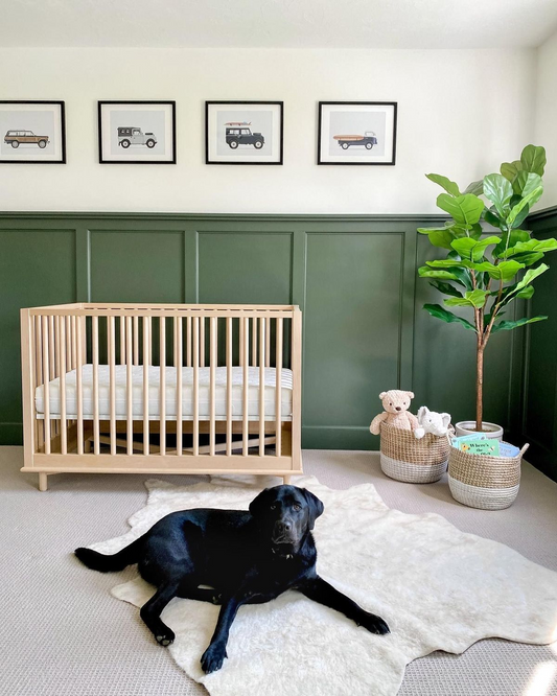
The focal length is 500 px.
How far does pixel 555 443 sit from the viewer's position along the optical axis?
8.26ft

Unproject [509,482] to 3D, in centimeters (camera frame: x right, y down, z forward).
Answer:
(99, 57, 212)

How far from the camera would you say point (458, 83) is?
2.84 metres

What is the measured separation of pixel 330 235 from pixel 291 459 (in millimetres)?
1346

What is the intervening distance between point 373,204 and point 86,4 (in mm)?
1777

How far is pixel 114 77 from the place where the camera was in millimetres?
2848

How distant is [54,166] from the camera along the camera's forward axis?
290cm

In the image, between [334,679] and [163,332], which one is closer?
[334,679]

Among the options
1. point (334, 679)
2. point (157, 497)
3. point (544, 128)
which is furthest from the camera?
point (544, 128)

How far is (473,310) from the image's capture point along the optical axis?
2.79 m

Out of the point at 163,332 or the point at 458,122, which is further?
the point at 458,122

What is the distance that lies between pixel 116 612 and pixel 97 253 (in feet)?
6.90

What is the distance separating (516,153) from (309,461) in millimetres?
2117

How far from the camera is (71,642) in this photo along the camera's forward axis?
4.23 ft

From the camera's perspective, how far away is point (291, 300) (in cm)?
295

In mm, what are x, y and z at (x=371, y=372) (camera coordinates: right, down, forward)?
(556, 147, 2965)

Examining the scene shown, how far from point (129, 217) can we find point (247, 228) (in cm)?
69

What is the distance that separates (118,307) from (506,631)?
7.82 feet

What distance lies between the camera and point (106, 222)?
2900 millimetres

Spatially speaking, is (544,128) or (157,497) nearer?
(157,497)

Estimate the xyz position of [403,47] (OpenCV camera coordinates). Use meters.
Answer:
(0.71, -1.70, 2.80)

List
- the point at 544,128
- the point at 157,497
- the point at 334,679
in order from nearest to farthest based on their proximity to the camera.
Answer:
the point at 334,679 < the point at 157,497 < the point at 544,128

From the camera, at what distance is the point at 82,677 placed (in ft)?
3.83
